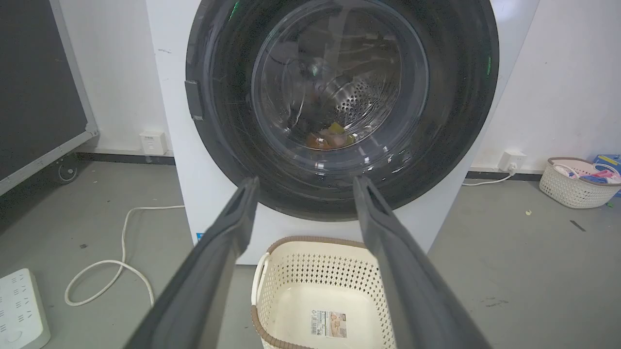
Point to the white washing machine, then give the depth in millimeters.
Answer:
(194, 194), 509 millimeters

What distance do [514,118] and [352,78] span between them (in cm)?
103.5

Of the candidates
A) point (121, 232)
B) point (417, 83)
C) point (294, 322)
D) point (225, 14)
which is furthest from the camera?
point (121, 232)

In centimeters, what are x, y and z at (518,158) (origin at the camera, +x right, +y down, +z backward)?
(100.4, -5.5, -110.6)

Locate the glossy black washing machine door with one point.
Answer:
[222,120]

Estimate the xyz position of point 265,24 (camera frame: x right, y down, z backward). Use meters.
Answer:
(-0.068, -0.225, -0.362)

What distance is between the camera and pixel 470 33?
13.37 inches

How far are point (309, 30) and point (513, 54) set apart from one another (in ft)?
1.145

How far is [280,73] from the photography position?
0.425 m

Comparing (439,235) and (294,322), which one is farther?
(439,235)

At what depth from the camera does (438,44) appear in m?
0.361

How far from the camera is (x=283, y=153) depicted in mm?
489

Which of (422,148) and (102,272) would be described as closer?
(422,148)

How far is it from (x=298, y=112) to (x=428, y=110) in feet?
0.784

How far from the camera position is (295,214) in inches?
19.64

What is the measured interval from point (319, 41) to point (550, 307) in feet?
2.990

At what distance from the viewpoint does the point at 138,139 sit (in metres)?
1.038

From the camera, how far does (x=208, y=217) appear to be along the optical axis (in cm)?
54.2

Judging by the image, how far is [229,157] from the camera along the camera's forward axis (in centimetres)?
43.6

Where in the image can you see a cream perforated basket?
(262, 290)
